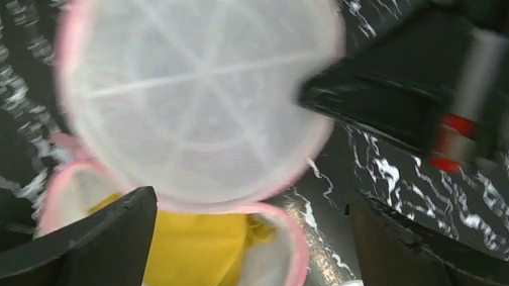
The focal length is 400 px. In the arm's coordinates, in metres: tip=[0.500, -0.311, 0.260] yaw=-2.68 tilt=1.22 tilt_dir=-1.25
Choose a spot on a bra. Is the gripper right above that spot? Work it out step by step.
Bra: at (192, 257)
Spot straight below the gripper: (176, 242)
Offset right in the picture ≈ 0.014 m
Offset up in the picture ≈ -0.010 m
Picture right, in the arm's axes = (cos(yaw), sin(yaw)) = (cos(-2.68), sin(-2.68)) = (-0.895, -0.445)
Picture up, in the arm's axes = (-sin(yaw), cos(yaw)) = (0.445, -0.895)
Move = offset right * picture right + offset up * picture up = 0.014 * (-0.895, -0.445) + (-0.010) * (0.445, -0.895) = (-0.017, 0.003) m
New position = tip + move = (0.500, -0.311) + (-0.017, 0.003) = (0.483, -0.308) m
Distance to move = sqrt((-0.017)^2 + 0.003^2) = 0.017 m
Lined up (within 0.02 m)? 0.017 < 0.02, so yes
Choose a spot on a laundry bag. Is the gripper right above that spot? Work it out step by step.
Laundry bag: at (278, 277)
Spot straight below the gripper: (176, 242)
Offset right in the picture ≈ 0.075 m
Offset up in the picture ≈ -0.025 m
Picture right, in the arm's axes = (cos(yaw), sin(yaw)) = (cos(-2.68), sin(-2.68)) = (-0.895, -0.445)
Picture up, in the arm's axes = (-sin(yaw), cos(yaw)) = (0.445, -0.895)
Move = offset right * picture right + offset up * picture up = 0.075 * (-0.895, -0.445) + (-0.025) * (0.445, -0.895) = (-0.078, -0.011) m
New position = tip + move = (0.500, -0.311) + (-0.078, -0.011) = (0.422, -0.322) m
Distance to move = sqrt((-0.078)^2 + (-0.011)^2) = 0.079 m
Lined up (within 0.02 m)? 0.079 >= 0.02, so no
